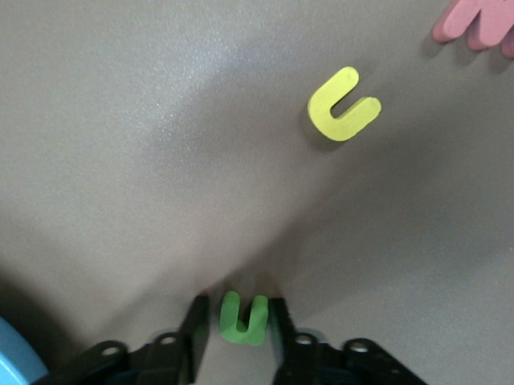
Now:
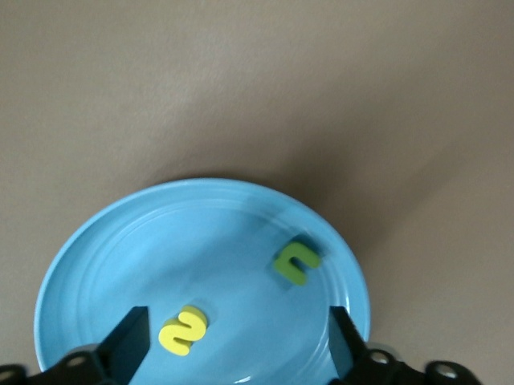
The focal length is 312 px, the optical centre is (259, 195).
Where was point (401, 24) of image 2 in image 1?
[68, 30]
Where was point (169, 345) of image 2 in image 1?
out of view
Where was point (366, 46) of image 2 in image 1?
[24, 64]
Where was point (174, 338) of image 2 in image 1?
out of view
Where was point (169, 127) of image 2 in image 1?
out of view
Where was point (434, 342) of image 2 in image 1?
out of view
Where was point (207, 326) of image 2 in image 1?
out of view
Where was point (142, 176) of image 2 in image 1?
out of view
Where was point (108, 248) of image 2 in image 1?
out of view
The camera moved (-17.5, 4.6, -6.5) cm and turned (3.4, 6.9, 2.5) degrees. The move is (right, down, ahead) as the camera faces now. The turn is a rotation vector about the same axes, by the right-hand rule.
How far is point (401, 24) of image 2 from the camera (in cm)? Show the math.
Same point in image 1: (68, 30)
Lens distortion: small
Corrected for the turn = (68, 30) rotated by (-3.4, -6.9, -2.5) degrees = (12, 50)
Parallax in x = 12 - 401 = -389 px
Pixels from centre = 12 - 259 = -247 px
Depth = (focal length * move right - pixels from centre * move ahead) / parallax = (312 * (-17.5) - (-247) * (-6.5)) / (-389) = (-5460 - 1605.5) / (-389) = -7065.5 / (-389) = 18.2 cm
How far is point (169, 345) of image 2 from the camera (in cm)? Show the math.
Same point in image 1: out of view, so can't triangulate
Estimated depth ≈ 19.7 cm
